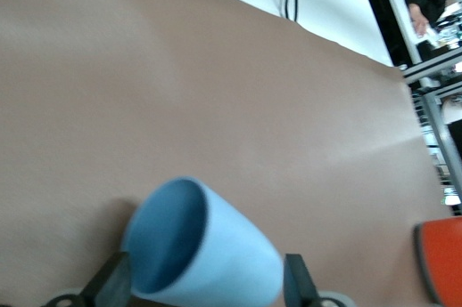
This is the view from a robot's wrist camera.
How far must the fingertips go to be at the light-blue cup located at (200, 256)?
15 mm
